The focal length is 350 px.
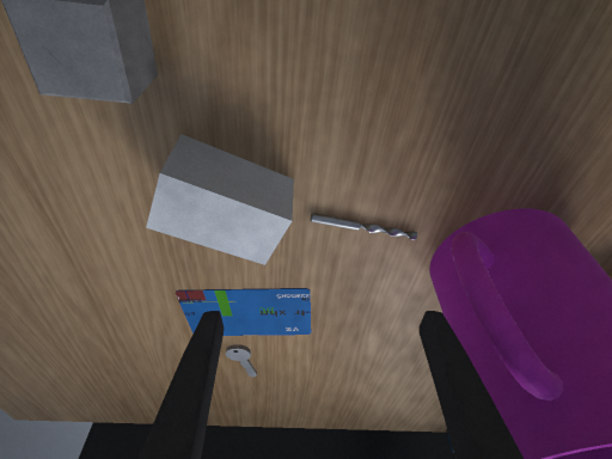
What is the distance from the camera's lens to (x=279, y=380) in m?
0.311

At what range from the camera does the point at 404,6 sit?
0.119 meters

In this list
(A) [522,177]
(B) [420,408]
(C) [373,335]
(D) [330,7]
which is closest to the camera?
(D) [330,7]

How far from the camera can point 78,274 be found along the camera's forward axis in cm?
21.2

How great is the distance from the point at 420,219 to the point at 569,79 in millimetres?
82

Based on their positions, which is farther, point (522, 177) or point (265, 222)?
point (522, 177)

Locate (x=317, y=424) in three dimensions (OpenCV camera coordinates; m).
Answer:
(0.012, 0.213, 0.384)

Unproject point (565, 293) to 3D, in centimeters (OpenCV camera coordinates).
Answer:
(10.4, 2.6, 14.0)

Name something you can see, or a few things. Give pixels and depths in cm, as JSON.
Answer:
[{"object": "block", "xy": [221, 201], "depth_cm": 13.7}, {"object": "mug", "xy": [549, 317], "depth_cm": 13.6}, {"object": "key", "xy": [242, 356], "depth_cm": 27.5}, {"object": "card", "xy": [251, 310], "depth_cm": 23.6}]

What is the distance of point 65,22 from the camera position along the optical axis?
0.317 ft

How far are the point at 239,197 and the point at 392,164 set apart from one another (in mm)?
71

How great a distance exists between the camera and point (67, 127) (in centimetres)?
14.8

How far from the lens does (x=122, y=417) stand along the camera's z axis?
1.209 feet

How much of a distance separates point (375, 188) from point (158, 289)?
0.150 m

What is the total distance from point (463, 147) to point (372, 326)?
14.5 cm

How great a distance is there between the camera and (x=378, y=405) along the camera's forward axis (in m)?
0.349

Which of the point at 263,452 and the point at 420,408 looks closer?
the point at 420,408

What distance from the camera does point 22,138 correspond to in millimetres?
151
